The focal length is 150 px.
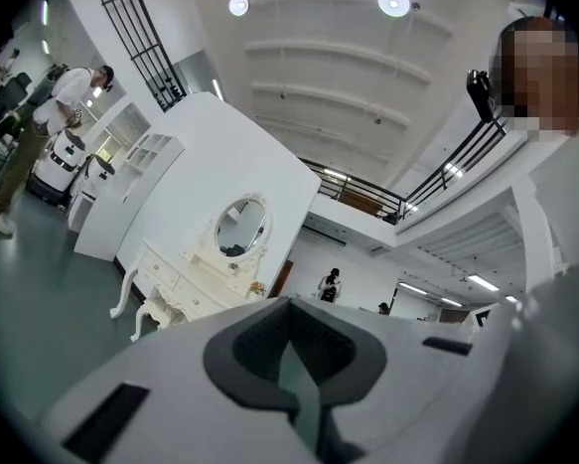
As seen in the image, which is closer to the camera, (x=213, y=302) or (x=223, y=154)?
(x=213, y=302)

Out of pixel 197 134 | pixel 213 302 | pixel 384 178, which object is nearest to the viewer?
pixel 213 302

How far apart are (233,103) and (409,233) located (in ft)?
21.929

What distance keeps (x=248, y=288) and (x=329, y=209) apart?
2573mm

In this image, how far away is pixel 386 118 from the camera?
11.057ft

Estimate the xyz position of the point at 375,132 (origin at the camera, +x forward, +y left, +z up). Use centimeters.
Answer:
(394.0, -285.7, 325.8)

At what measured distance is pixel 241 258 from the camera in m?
1.208

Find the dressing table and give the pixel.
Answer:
[206, 271]

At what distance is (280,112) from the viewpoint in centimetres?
479.0

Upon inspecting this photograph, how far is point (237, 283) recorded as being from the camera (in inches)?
40.61

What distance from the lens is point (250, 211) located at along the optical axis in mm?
1405

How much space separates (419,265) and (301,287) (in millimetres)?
3212

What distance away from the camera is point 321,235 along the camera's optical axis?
3928 mm

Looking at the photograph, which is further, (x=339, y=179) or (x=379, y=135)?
(x=379, y=135)

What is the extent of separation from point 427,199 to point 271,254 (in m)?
3.440

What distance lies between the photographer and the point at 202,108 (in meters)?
2.221

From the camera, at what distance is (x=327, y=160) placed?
5.851m

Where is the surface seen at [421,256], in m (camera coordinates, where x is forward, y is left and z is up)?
(2.696, -2.956, -0.585)
